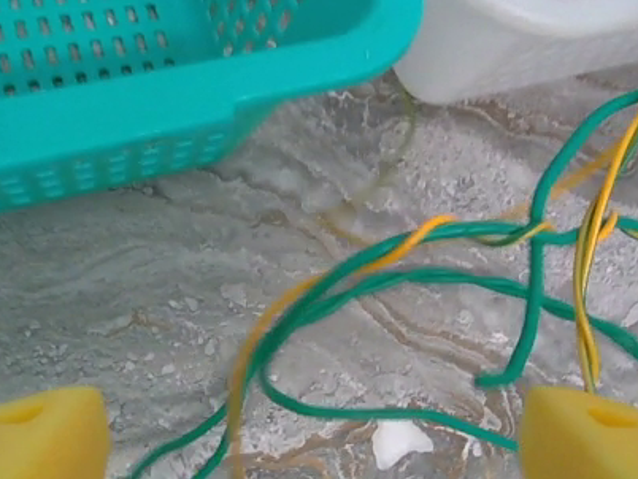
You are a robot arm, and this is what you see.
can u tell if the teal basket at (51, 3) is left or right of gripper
left
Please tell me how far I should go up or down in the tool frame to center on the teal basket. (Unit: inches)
up 1.2
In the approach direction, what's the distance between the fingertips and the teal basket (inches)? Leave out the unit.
7.7
